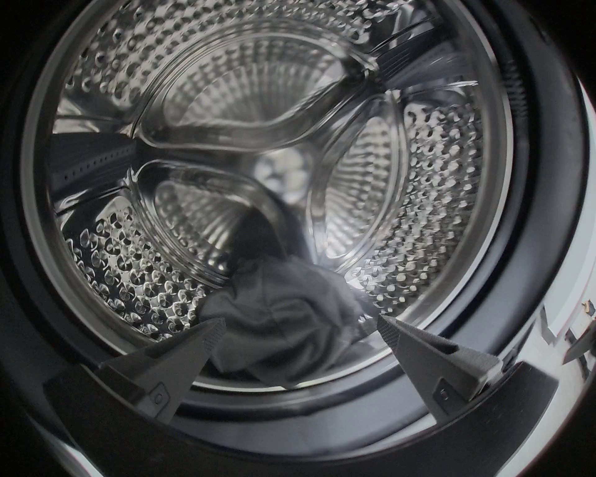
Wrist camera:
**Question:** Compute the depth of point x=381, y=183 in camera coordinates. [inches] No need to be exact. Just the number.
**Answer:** 11

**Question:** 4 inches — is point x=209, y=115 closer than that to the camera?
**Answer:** No.

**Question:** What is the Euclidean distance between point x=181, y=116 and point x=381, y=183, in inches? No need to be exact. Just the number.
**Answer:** 15

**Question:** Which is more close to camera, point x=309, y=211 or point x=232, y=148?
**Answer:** point x=232, y=148

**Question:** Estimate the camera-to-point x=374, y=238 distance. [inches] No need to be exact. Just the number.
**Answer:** 13

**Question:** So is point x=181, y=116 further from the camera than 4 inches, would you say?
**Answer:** Yes.

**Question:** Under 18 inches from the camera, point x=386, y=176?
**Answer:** Yes.

